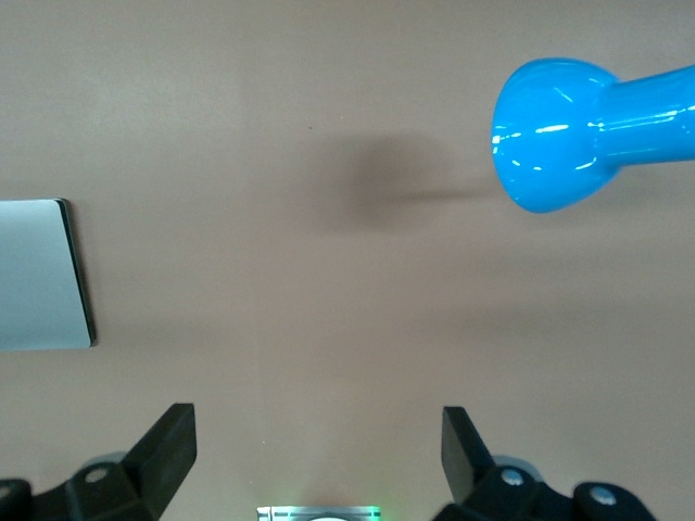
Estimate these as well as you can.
(1) Report the depth value at point (553, 111). (Unit: inches) Number only.
Solution: 11.0
(2) Report the depth value at point (197, 99). (Unit: inches) Number only.
Solution: 20.5
(3) Report the depth value at point (279, 365). (Unit: inches) Number only.
Solution: 23.9
(4) Report the depth value at point (254, 393). (Unit: inches) Number only.
Solution: 24.4
